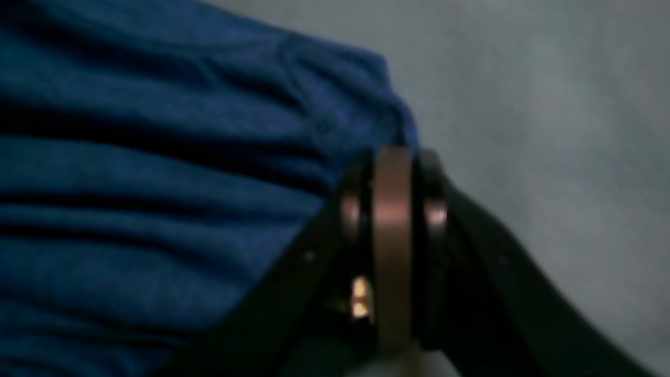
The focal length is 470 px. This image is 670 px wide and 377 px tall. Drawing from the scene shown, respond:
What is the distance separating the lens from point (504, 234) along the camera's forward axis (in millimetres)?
83

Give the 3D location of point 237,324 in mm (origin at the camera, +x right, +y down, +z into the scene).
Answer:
(-13, 19, 68)

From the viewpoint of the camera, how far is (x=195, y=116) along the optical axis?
13.5cm

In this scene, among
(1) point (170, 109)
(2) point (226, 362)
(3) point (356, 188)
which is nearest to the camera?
(2) point (226, 362)

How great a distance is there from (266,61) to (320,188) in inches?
1.44

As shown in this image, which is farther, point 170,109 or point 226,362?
point 170,109

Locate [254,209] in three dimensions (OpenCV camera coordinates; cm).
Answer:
(-2.1, 0.6, 13.2)

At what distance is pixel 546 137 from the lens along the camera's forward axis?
0.117 m

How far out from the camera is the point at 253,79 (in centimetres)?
13.2

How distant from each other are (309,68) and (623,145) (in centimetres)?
8.5

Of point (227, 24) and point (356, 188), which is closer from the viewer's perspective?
point (356, 188)

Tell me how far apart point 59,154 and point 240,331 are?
0.109 m

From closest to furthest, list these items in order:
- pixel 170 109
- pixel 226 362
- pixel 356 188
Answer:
pixel 226 362 → pixel 356 188 → pixel 170 109

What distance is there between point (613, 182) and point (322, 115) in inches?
3.08

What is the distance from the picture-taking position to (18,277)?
0.497 feet

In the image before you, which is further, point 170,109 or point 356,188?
point 170,109

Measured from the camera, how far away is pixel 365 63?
0.130m

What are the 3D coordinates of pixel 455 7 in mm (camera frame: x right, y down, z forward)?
(33, -50, 126)

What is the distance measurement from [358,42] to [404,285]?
7.7cm

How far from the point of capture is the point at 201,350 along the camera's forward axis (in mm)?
63

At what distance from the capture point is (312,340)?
71 mm

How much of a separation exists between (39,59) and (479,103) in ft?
0.421

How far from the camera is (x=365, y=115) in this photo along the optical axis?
125 mm
